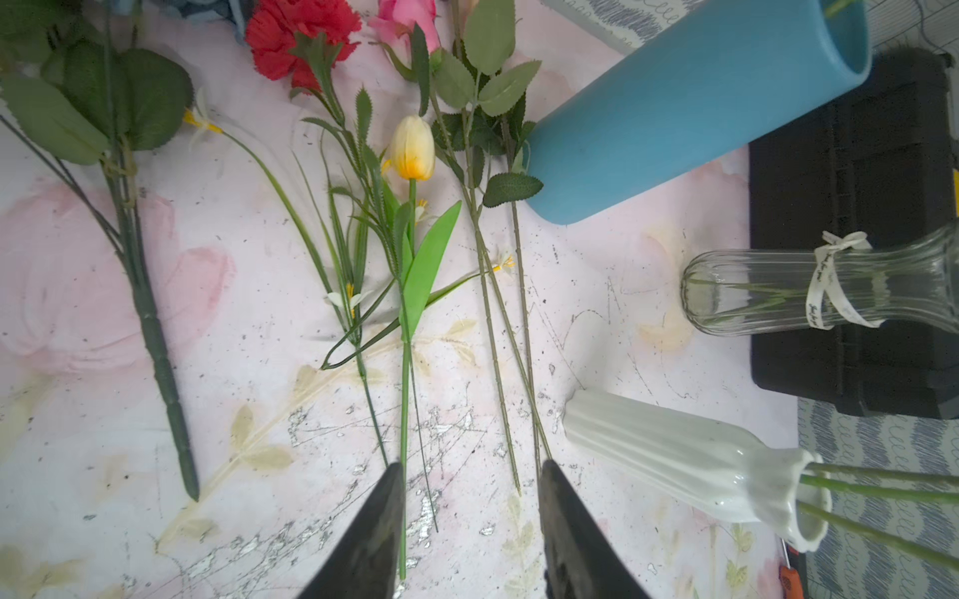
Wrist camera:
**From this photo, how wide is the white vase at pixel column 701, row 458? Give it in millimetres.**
approx. 56 mm

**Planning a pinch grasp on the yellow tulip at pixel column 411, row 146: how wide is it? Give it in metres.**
approx. 0.032 m

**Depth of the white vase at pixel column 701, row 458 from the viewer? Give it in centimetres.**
approx. 22.1 cm

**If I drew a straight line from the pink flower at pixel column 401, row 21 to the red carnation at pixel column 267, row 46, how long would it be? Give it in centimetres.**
approx. 9.2 cm

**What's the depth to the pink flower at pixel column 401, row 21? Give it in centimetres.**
approx. 24.2 cm

